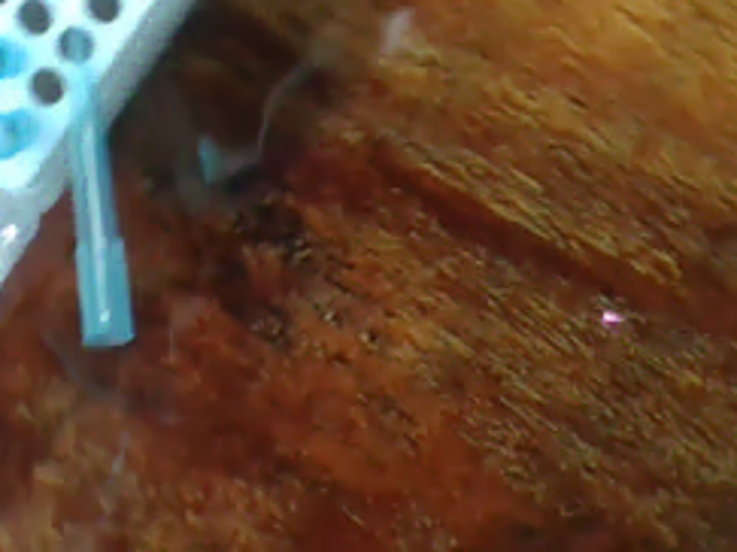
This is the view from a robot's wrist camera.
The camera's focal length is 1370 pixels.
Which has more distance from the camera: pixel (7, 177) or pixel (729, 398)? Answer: pixel (729, 398)
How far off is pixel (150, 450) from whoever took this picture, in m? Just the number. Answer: 0.358
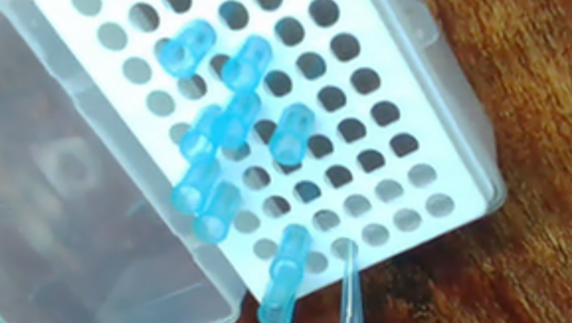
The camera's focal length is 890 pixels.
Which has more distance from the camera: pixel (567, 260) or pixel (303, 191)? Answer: pixel (567, 260)
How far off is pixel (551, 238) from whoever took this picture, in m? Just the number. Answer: 0.308
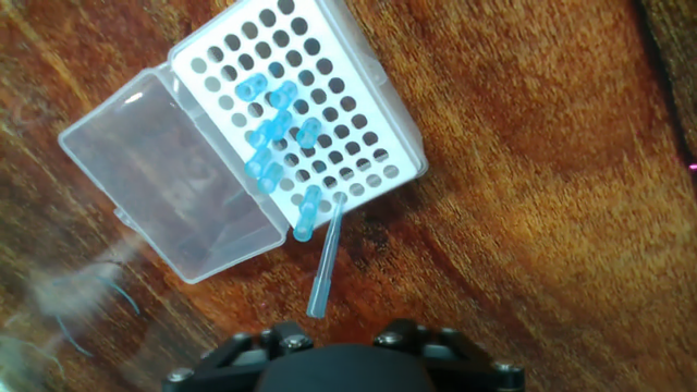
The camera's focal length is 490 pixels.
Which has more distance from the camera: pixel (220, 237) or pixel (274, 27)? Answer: pixel (220, 237)
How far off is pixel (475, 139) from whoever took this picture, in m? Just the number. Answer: 0.299
